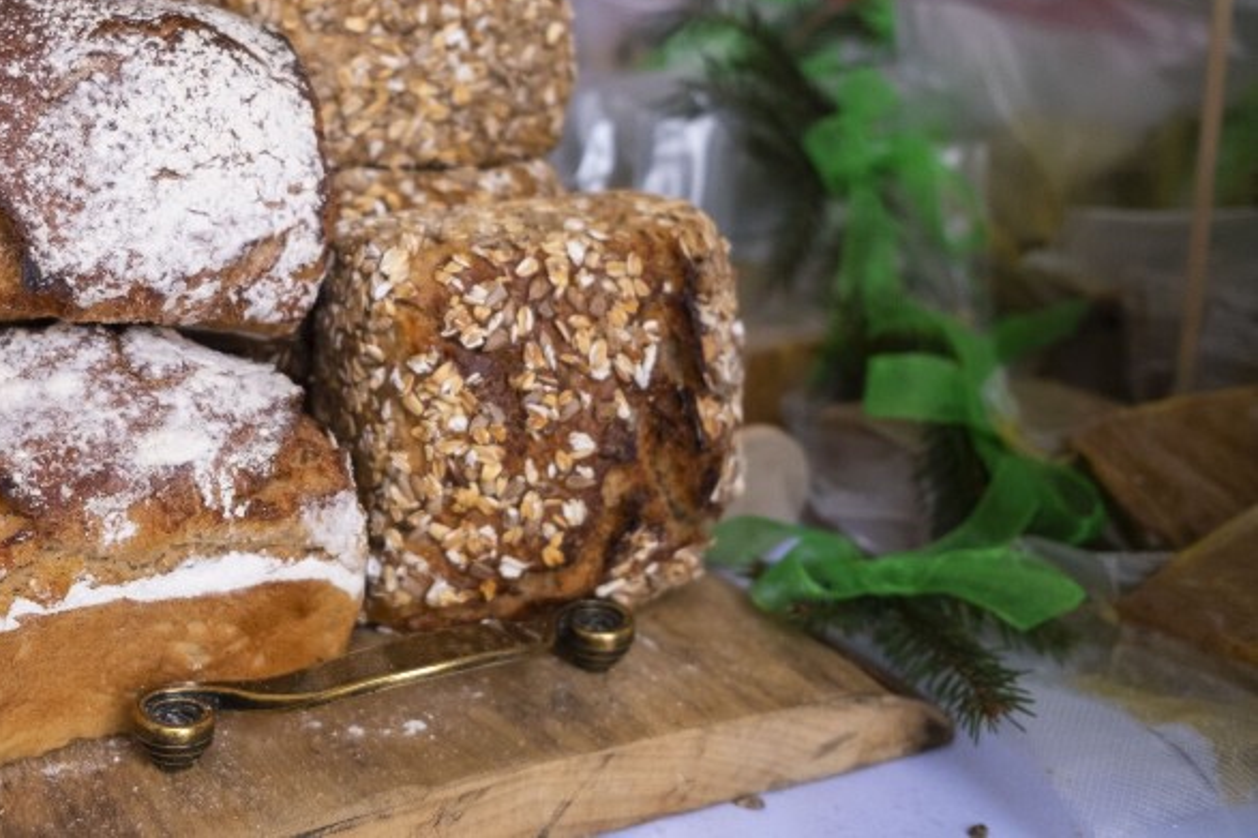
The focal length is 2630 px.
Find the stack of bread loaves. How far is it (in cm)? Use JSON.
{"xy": [101, 215], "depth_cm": 78.7}
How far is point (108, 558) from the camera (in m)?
0.79
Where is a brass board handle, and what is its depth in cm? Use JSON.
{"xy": [380, 667], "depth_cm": 83.4}
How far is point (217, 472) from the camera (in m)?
0.80
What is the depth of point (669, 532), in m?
0.86
